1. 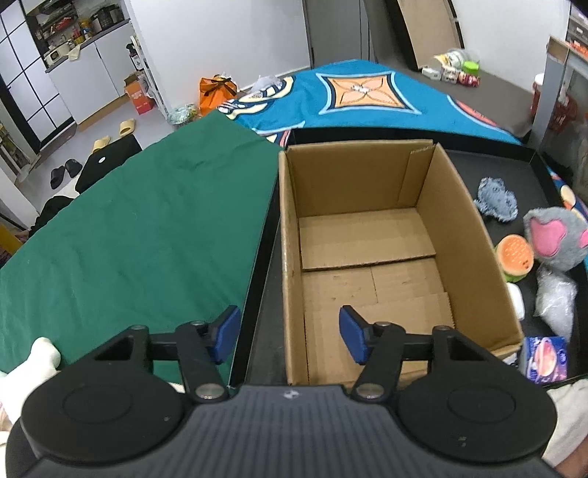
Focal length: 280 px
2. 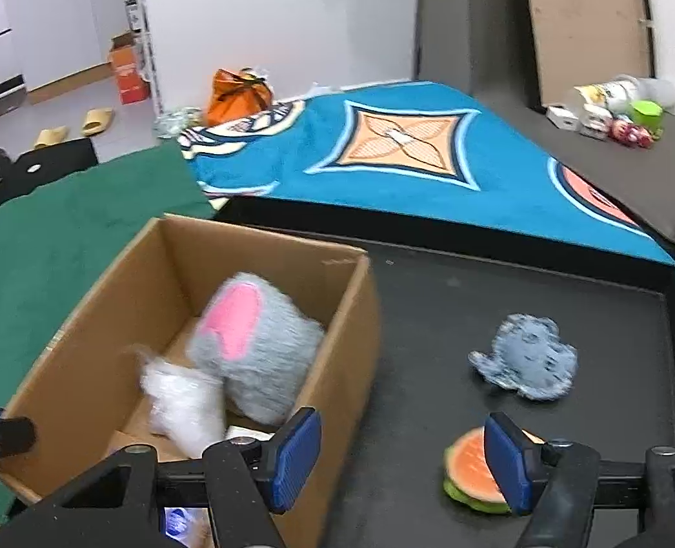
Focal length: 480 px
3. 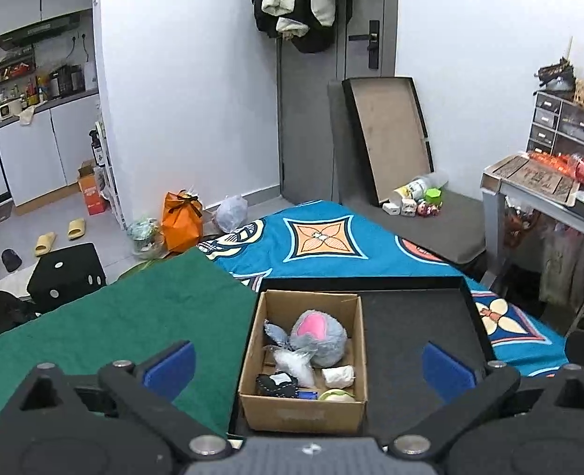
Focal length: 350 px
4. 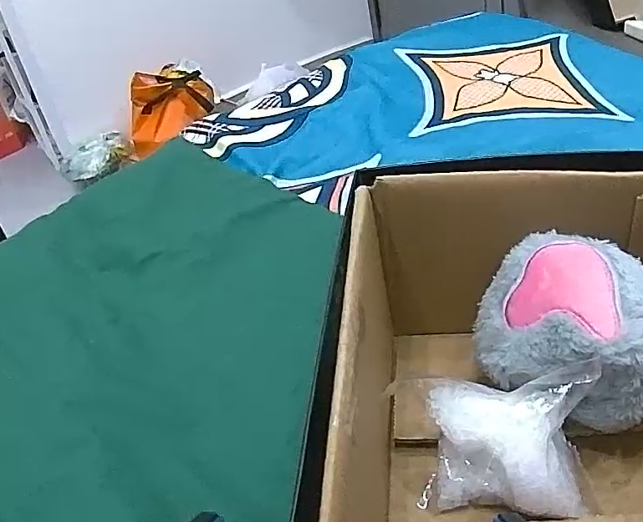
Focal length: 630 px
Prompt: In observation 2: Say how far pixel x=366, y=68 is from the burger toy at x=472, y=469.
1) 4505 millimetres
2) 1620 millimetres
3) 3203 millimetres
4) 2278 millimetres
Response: 2) 1620 millimetres

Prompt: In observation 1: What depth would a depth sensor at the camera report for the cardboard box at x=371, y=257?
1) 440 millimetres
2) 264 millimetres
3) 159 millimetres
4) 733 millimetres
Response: 2) 264 millimetres

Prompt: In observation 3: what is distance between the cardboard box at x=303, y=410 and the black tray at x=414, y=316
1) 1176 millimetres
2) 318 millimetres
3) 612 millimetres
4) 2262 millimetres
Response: 2) 318 millimetres

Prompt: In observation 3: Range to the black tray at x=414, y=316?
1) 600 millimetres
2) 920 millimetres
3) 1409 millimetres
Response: 1) 600 millimetres

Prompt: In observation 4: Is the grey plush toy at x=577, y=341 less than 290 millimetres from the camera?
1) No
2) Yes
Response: 2) Yes

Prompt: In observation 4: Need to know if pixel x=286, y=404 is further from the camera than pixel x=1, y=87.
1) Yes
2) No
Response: 2) No

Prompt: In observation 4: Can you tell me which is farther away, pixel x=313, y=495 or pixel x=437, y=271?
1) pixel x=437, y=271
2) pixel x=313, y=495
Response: 1) pixel x=437, y=271

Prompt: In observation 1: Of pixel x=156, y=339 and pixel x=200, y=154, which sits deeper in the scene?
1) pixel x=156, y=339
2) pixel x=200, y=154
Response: 2) pixel x=200, y=154

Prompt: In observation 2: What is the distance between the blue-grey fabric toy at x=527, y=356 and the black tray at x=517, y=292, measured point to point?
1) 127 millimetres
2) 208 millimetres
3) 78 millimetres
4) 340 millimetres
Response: 3) 78 millimetres

